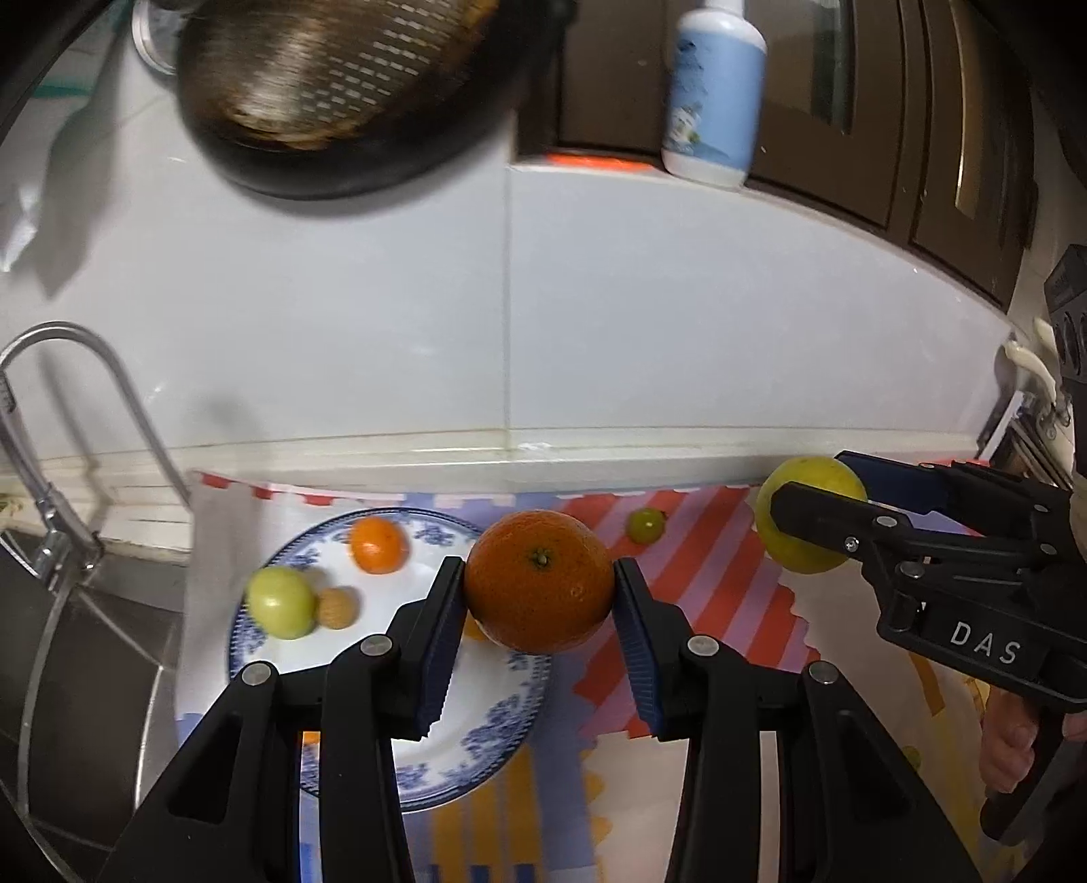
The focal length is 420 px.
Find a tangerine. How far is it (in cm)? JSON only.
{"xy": [537, 571], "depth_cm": 9.7}
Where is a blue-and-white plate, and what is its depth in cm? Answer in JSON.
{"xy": [496, 688], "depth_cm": 21.8}
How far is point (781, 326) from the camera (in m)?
0.265
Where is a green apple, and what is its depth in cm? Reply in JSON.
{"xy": [280, 599], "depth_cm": 21.1}
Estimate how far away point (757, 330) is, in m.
0.267
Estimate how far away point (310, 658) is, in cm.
22.2
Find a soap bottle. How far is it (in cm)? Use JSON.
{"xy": [696, 130], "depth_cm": 18.2}
